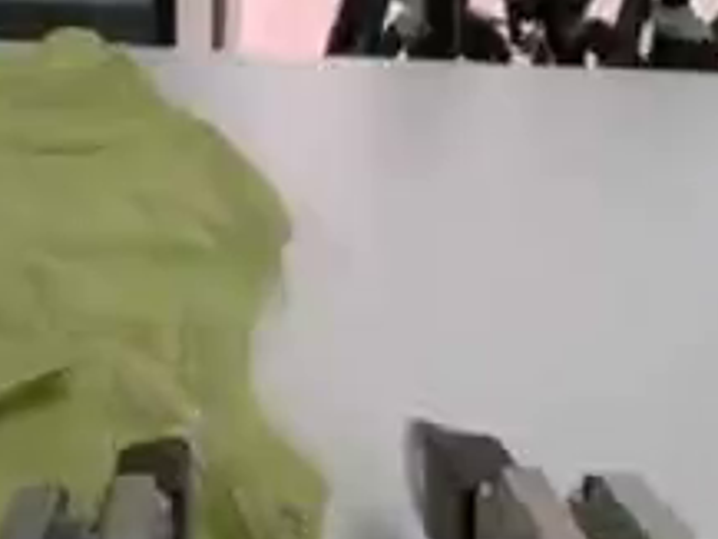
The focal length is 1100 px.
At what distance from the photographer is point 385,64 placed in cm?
53.5

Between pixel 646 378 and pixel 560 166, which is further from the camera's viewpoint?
pixel 560 166

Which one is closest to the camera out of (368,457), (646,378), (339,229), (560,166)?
(368,457)

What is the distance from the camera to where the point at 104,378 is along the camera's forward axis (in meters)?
0.287

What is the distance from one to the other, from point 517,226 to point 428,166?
0.177ft

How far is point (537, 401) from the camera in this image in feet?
0.971

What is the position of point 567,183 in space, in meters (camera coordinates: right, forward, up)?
(0.078, 0.422, 0.033)

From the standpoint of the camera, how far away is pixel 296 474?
25.5 cm

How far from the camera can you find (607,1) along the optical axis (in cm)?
113.6

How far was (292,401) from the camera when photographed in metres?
0.285

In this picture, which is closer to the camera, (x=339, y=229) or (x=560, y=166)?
(x=339, y=229)

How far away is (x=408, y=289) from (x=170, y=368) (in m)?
0.085

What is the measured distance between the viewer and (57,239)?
351mm

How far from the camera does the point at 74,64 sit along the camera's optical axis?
1.617 ft

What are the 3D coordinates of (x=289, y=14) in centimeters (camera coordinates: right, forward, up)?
(-9.1, 138.6, 32.4)

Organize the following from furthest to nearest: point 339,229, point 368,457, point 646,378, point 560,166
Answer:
point 560,166, point 339,229, point 646,378, point 368,457

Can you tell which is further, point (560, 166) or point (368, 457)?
point (560, 166)

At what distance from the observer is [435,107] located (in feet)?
1.598

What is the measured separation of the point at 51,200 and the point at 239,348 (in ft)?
0.375

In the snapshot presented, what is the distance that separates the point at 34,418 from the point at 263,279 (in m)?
0.089

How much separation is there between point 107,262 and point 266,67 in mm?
204

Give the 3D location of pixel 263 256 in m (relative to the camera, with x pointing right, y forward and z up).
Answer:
(-0.031, 0.345, 0.004)

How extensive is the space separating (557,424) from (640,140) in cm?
21.4
